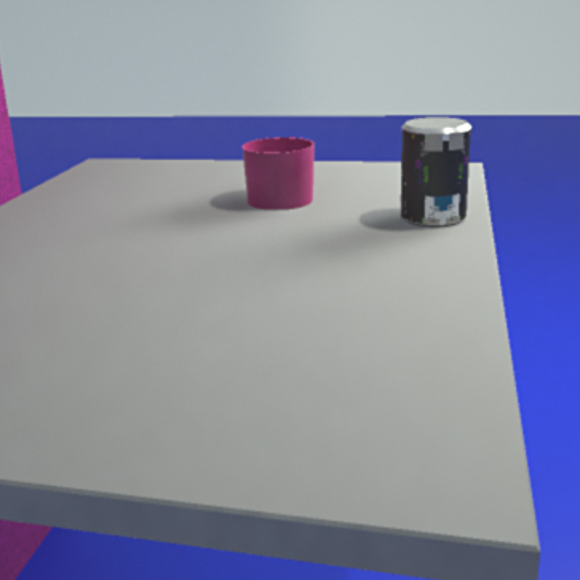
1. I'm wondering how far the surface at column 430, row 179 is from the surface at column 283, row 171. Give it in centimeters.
18.0 cm
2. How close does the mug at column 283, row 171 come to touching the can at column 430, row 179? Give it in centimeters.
11.7 cm
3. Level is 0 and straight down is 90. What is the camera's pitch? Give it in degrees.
23°
